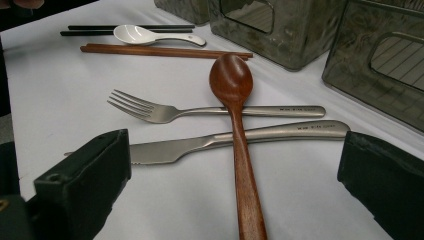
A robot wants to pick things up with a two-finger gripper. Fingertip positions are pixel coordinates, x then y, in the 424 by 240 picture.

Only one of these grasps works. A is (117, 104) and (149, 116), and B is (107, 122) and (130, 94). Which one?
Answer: B

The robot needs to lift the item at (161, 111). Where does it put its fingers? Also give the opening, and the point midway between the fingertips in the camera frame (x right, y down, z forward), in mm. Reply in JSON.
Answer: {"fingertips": [[128, 128], [148, 94]], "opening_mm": 45, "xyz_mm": [-70, -9, 208]}

